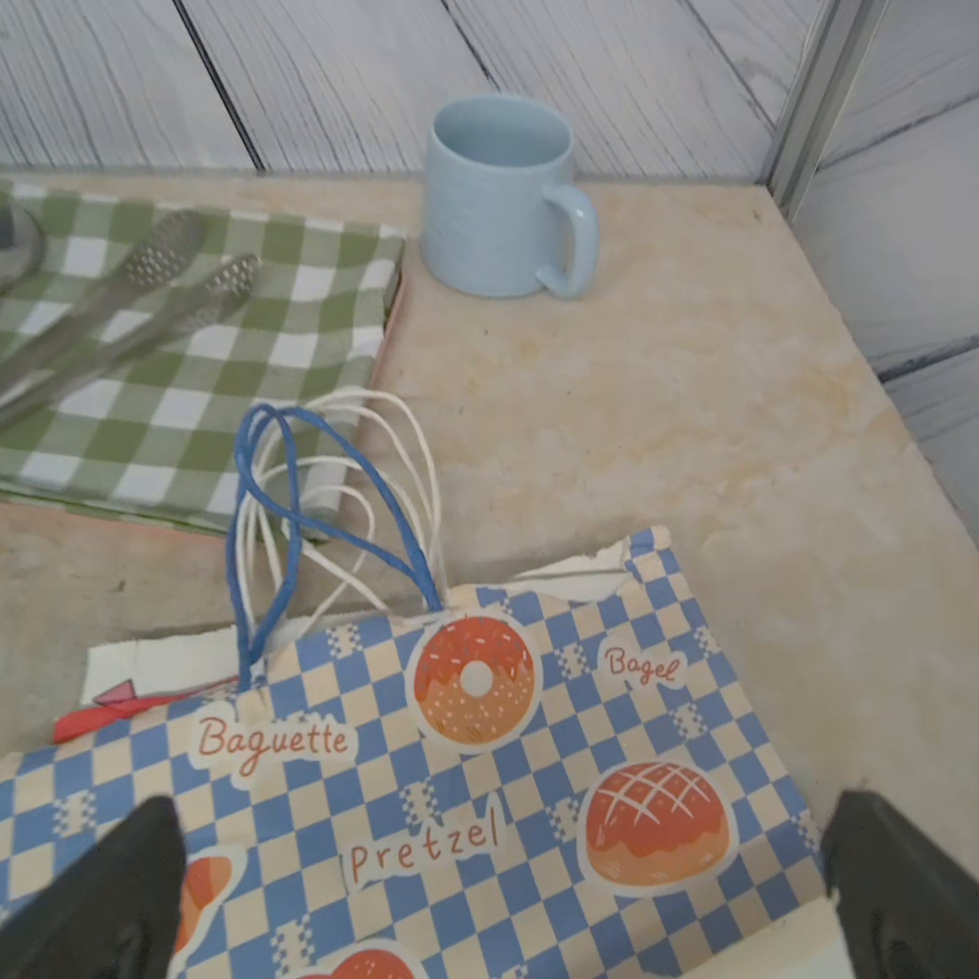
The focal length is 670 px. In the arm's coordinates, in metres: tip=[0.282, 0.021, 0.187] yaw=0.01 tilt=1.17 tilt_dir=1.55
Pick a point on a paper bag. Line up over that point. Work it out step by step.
Paper bag: at (469, 783)
Spot straight below the gripper: (483, 936)
Gap right in the picture ≈ -0.008 m
Gap up in the picture ≈ 0.042 m
Picture right, in the arm's axes = (cos(yaw), sin(yaw)) = (cos(0.01), sin(0.01)) = (1.000, 0.010)
Picture up, in the arm's axes = (-sin(yaw), cos(yaw)) = (-0.010, 1.000)
Move = gap right * picture right + gap up * picture up = -0.008 * (1.000, 0.010) + 0.042 * (-0.010, 1.000) = (-0.008, 0.042) m
Target = tip + move = (0.282, 0.021) + (-0.008, 0.042) = (0.274, 0.063) m
Length of the move = sqrt((-0.008)^2 + 0.042^2) = 0.043 m
Lined up to begin with (within 0.02 m)? 0.043 >= 0.02, so no
